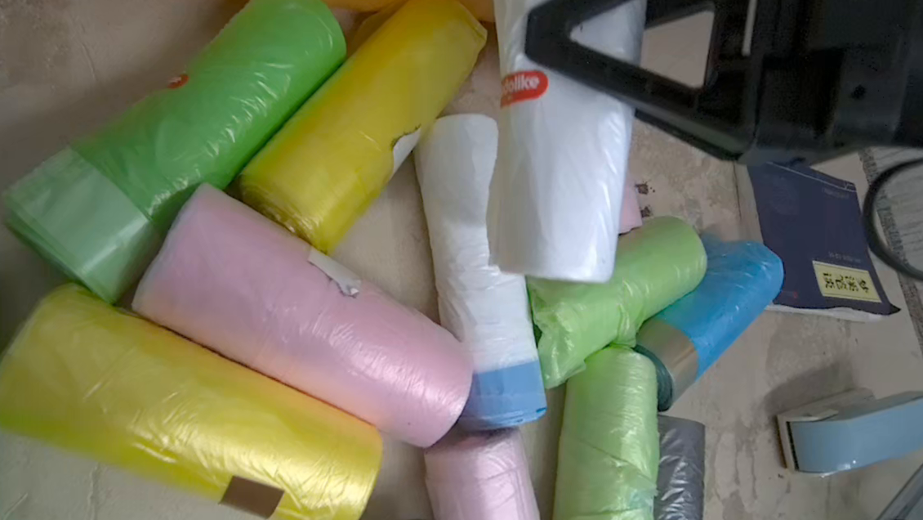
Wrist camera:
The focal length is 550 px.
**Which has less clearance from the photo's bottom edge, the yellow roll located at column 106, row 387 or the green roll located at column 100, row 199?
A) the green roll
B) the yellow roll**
B

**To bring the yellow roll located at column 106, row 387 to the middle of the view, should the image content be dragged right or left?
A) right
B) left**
A

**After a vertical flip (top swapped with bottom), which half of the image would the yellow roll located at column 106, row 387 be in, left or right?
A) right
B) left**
B

